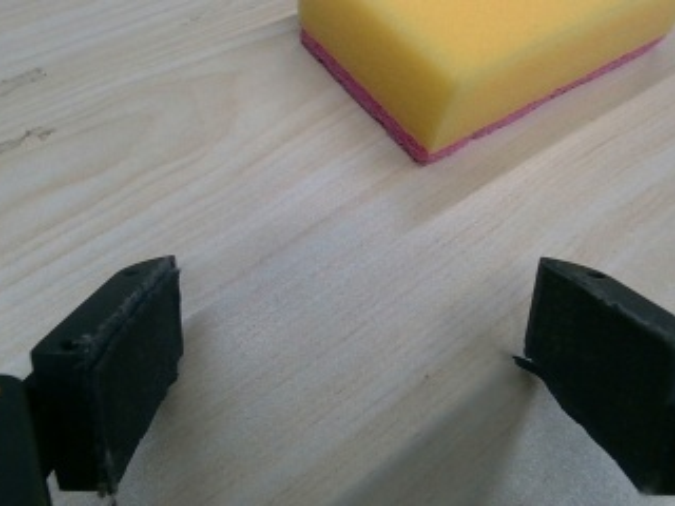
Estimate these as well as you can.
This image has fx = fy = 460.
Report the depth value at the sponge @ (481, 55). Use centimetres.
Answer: 11.4 centimetres from the camera.
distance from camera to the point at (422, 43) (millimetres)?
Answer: That's 115 millimetres.
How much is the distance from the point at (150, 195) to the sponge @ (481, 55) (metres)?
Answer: Around 0.093 metres, point to point.
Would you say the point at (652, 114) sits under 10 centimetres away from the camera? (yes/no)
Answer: no
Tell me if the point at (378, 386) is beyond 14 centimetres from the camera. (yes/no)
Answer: no
